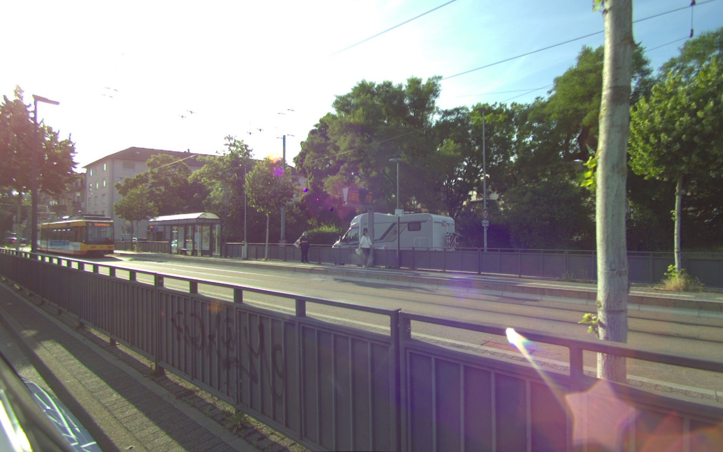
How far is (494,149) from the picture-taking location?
34525 mm

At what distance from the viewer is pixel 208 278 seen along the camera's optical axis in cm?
1504

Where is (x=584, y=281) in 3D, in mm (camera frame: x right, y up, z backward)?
(6925, -1690, -11392)

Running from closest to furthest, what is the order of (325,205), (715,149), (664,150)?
(715,149)
(664,150)
(325,205)

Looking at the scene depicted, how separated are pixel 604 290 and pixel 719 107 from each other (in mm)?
4936

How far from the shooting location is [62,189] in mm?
14189

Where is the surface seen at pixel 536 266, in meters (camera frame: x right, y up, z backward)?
(5.97, -1.32, -12.40)

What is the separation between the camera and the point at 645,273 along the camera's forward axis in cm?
1049

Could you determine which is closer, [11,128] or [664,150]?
[664,150]

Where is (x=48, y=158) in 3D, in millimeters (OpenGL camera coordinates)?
(-10820, 2270, -13234)

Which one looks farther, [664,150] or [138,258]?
[138,258]

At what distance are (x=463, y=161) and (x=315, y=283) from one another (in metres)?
26.7

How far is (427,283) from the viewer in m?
11.9

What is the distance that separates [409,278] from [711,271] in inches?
308

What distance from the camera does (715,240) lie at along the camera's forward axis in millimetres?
19976

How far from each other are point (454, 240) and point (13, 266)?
1524 cm

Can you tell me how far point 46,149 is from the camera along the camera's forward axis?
1319 cm

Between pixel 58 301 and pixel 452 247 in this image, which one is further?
pixel 452 247

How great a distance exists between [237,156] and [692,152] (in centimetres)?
3770

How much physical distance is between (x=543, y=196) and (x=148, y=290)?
18618 millimetres

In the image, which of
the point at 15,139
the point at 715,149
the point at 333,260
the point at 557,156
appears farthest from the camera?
the point at 557,156

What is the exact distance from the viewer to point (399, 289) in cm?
1182

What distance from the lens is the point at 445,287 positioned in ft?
37.4
